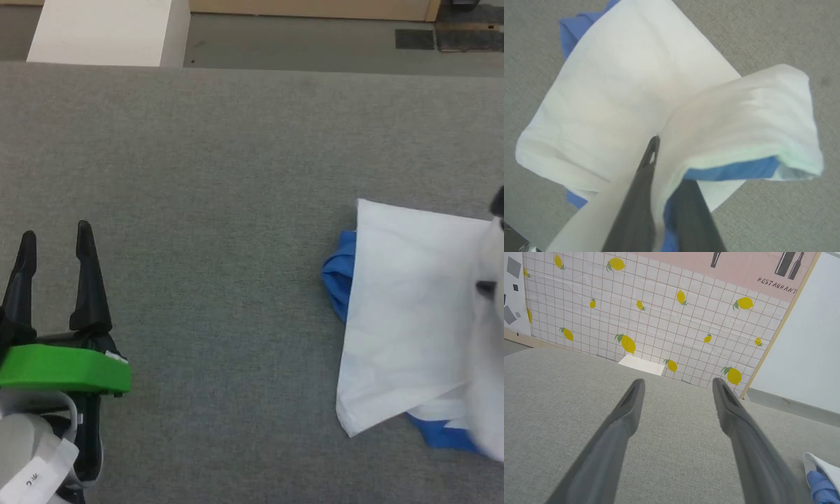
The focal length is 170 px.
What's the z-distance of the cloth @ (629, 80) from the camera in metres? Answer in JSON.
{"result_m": 0.155}
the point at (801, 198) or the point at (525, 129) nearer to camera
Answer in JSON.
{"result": "point at (525, 129)"}
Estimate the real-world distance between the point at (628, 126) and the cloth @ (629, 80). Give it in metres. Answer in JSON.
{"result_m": 0.042}
